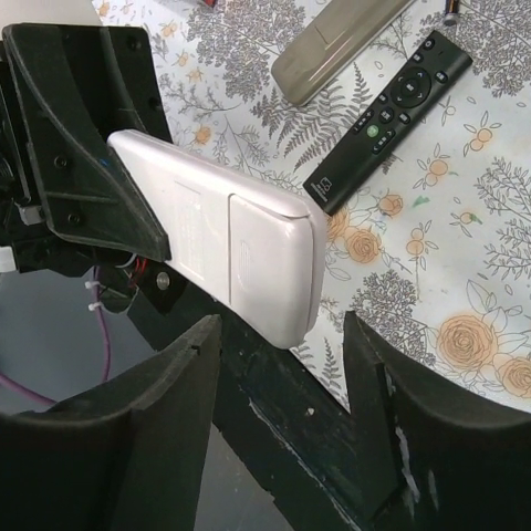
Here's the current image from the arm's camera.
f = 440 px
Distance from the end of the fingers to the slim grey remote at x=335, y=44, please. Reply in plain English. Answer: The slim grey remote at x=335, y=44 is located 28.1 cm from the end effector's fingertips.
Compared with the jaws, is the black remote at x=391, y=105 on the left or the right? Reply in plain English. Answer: To grasp the black remote at x=391, y=105, the jaws have to slide right.
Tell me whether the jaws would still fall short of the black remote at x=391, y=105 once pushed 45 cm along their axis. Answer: no
